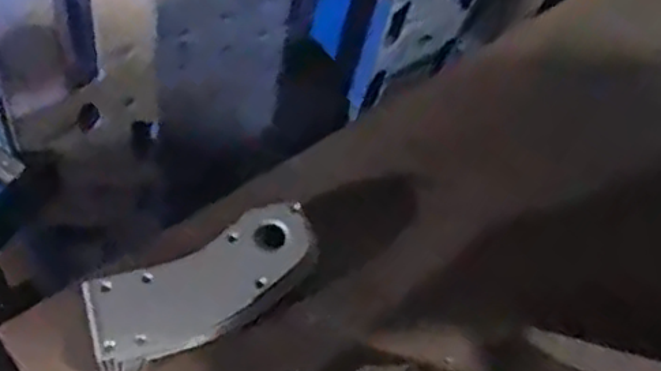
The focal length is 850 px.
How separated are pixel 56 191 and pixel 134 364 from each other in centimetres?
27.4

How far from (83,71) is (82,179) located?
0.450 ft

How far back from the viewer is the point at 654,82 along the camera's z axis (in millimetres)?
791

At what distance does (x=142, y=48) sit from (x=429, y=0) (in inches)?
13.81

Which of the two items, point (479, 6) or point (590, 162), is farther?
point (479, 6)

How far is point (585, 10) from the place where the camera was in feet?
2.797

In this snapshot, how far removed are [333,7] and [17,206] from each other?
461mm

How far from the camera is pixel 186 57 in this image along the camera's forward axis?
1027 millimetres

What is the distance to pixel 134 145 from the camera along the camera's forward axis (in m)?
0.814

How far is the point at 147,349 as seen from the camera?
581 millimetres

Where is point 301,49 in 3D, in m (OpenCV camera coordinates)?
(-0.039, -0.170, 1.083)

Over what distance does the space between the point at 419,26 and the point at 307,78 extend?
0.190 metres

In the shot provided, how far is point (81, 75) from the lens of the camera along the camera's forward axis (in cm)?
71.2

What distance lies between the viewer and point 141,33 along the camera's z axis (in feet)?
2.331

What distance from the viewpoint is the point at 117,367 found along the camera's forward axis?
576 millimetres

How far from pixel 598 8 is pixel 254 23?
384mm

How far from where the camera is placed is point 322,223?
0.806 m

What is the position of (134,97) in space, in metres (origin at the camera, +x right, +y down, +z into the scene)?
(-0.181, -0.081, 0.768)

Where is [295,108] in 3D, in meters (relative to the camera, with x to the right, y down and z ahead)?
(-0.050, -0.104, 1.159)
